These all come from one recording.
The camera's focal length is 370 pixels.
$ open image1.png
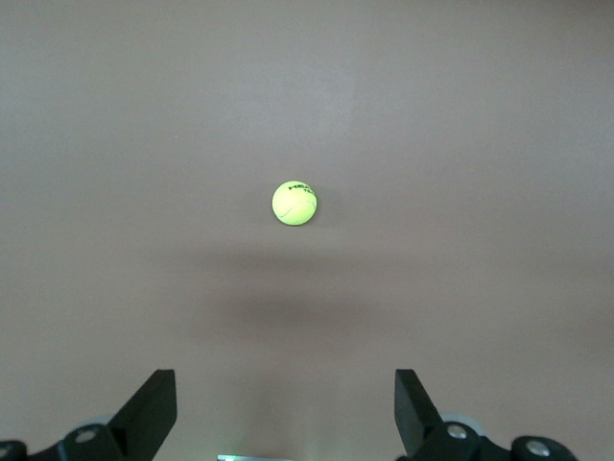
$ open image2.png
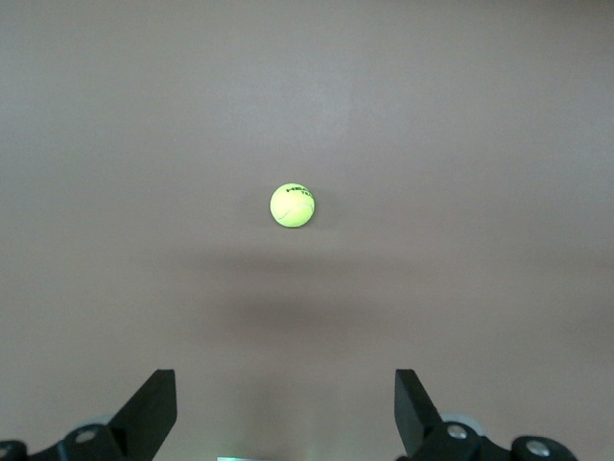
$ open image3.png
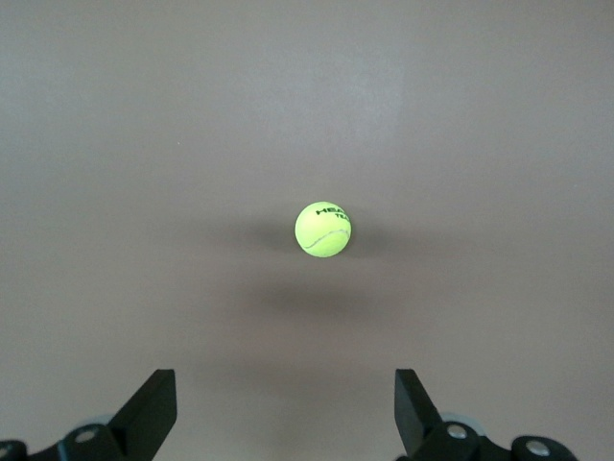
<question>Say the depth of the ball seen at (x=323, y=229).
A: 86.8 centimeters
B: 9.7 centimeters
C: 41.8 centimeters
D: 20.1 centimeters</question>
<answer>C: 41.8 centimeters</answer>
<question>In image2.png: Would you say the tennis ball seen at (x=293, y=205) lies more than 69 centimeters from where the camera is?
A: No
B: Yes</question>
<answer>A: No</answer>
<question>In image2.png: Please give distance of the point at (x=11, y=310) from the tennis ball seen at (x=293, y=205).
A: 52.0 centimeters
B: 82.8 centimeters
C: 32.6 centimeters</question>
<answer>A: 52.0 centimeters</answer>
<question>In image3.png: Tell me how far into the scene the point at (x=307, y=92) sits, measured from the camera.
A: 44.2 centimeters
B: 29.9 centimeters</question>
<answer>A: 44.2 centimeters</answer>
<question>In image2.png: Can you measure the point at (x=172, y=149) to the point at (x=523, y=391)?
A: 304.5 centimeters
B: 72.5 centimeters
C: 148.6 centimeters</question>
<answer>B: 72.5 centimeters</answer>
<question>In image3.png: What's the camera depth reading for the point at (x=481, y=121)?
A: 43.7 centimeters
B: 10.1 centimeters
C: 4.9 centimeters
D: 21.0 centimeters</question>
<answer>A: 43.7 centimeters</answer>
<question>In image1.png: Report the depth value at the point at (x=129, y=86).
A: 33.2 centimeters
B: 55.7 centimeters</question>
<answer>B: 55.7 centimeters</answer>
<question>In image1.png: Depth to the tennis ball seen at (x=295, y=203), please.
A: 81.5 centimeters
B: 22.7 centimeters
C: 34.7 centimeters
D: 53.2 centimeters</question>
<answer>D: 53.2 centimeters</answer>
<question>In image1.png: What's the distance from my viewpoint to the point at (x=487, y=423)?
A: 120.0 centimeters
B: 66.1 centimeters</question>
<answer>B: 66.1 centimeters</answer>
